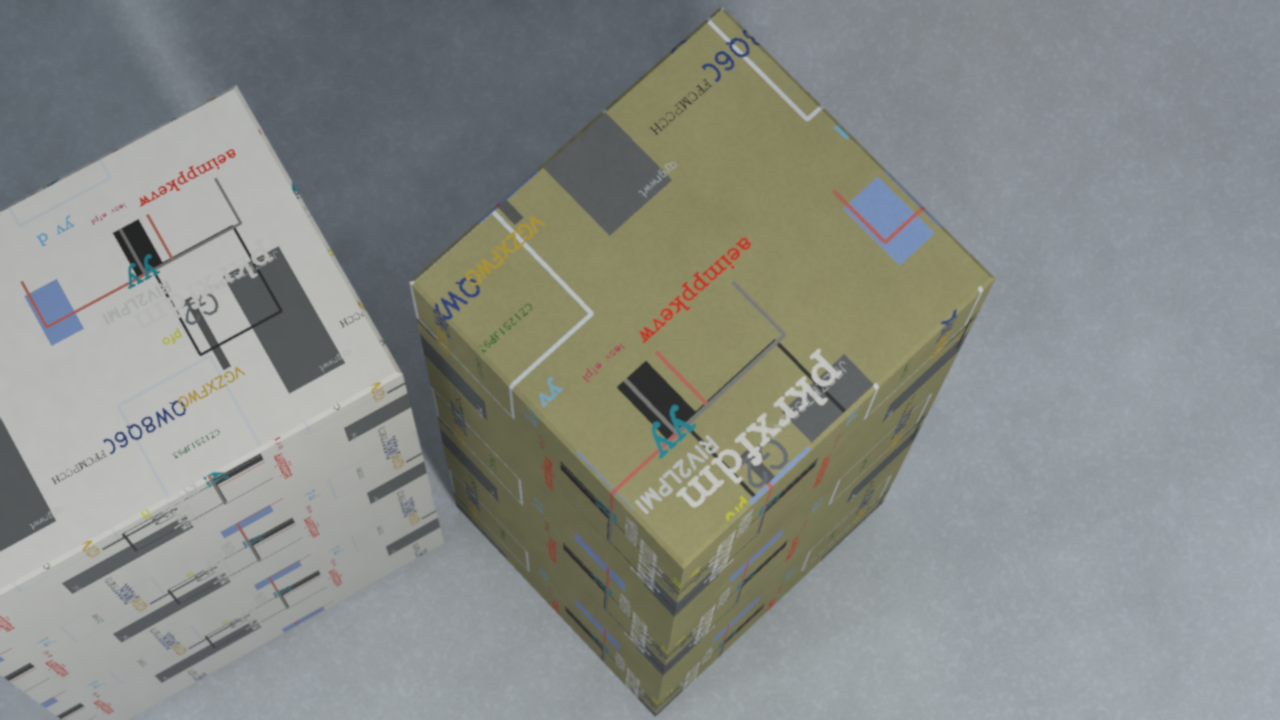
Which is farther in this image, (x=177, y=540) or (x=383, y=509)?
(x=383, y=509)

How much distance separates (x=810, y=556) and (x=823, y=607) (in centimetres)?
3.3

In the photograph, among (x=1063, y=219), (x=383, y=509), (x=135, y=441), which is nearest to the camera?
(x=135, y=441)

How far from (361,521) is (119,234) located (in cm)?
10.9

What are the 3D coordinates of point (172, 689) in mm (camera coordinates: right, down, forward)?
(-108, 76, 664)

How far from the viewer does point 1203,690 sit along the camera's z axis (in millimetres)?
675

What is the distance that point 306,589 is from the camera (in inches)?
25.36

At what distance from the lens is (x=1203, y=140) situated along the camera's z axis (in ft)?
2.329

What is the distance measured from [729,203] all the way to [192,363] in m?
0.103

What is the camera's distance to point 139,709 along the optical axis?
2.179 feet

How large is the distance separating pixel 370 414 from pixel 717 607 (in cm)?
8.9

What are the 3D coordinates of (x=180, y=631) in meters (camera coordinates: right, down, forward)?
(-0.099, 0.058, 0.614)

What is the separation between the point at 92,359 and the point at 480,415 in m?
0.074

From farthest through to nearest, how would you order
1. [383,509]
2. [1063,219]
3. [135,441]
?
1. [1063,219]
2. [383,509]
3. [135,441]

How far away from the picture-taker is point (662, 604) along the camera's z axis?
1.747 ft

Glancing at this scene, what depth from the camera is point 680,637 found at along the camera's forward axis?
570 mm

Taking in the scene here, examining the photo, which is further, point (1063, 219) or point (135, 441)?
point (1063, 219)

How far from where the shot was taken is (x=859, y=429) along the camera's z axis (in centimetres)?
52.1

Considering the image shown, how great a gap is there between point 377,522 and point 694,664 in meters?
0.079

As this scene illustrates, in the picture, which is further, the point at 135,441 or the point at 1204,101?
the point at 1204,101

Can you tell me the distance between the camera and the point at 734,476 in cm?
48.8

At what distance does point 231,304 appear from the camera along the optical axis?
20.63 inches

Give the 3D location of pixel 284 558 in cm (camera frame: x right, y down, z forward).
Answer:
(-7.5, 4.2, 60.5)
